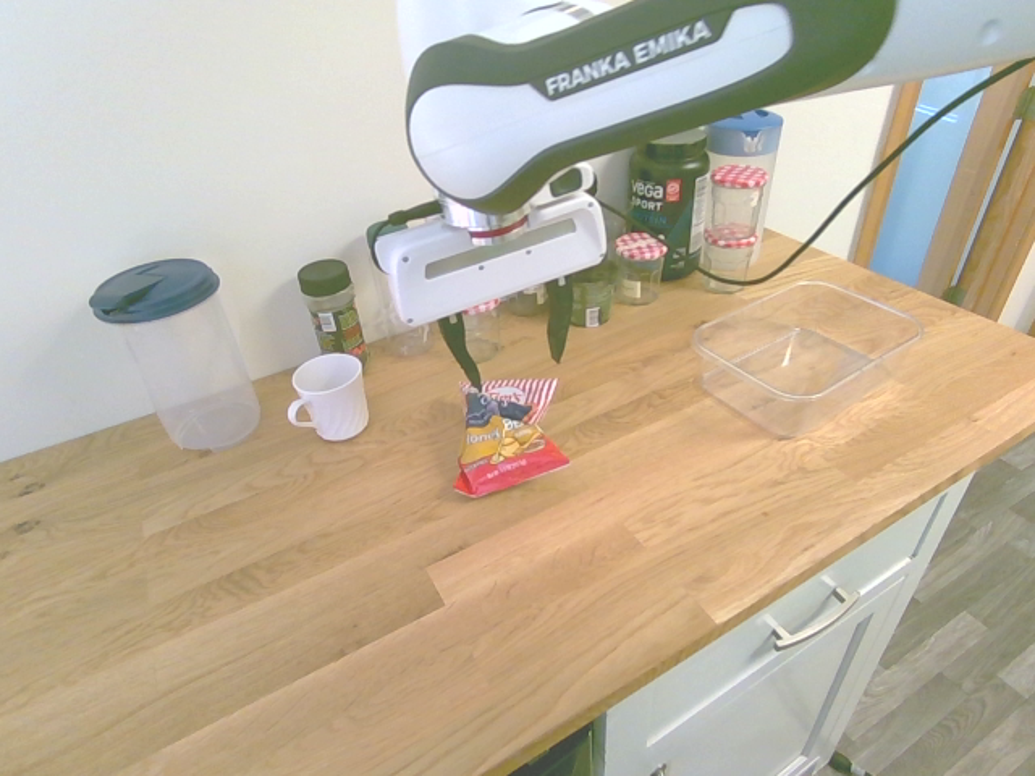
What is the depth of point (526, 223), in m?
0.54
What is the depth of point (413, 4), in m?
0.42
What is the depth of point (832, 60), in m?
0.26
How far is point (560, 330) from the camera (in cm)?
62.6
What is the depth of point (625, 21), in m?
0.29
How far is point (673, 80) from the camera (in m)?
0.29
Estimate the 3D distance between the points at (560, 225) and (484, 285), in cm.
8.4
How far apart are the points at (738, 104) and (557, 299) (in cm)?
32.8
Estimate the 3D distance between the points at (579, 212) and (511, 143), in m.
0.22
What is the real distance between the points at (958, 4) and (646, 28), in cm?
12.1
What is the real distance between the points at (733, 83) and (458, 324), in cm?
34.1
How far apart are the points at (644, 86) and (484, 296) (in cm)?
28.8
